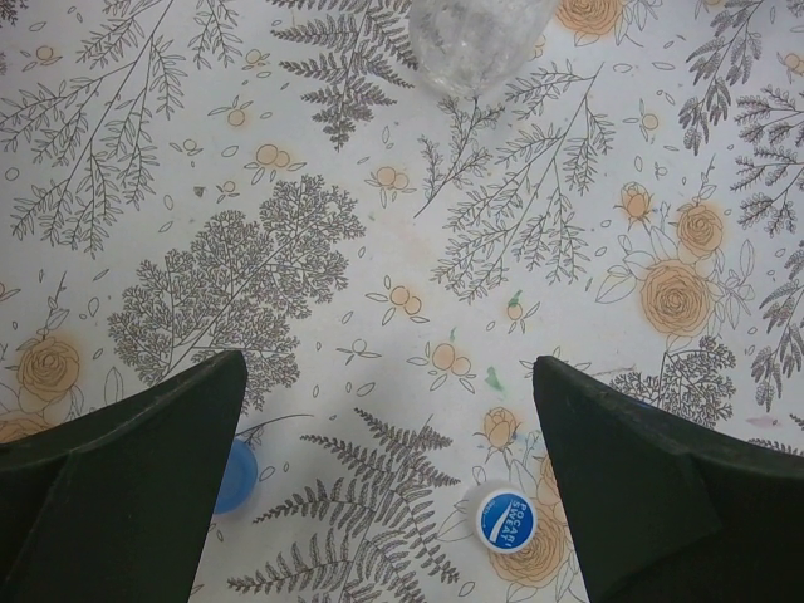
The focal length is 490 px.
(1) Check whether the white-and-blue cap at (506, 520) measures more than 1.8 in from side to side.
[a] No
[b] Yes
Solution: [a]
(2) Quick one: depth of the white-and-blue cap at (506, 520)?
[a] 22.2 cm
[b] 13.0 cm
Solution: [a]
